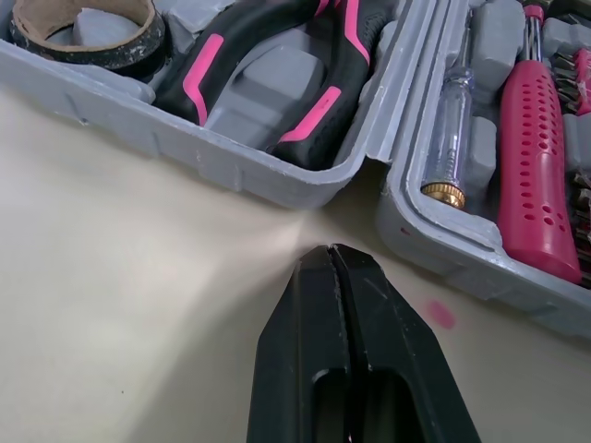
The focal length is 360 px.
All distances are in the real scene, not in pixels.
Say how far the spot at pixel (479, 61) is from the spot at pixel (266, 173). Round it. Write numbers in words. ten centimetres
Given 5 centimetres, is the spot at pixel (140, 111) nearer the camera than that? no
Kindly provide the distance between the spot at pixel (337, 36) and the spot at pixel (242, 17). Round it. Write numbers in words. three centimetres
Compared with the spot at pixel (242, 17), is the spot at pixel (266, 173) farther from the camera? no
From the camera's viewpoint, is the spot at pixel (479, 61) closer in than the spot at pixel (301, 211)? no
